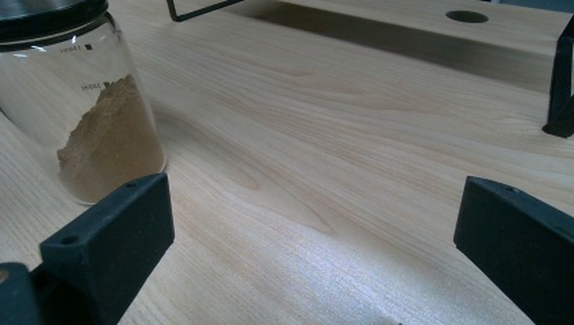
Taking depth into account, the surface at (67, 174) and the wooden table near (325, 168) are 13.9cm apart.
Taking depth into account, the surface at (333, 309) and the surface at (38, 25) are 15.7cm apart.
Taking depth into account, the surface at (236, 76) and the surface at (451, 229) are 21.3cm apart.
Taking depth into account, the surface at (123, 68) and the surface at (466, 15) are 40.6cm apart.
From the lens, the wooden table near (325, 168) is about 18.0cm away.
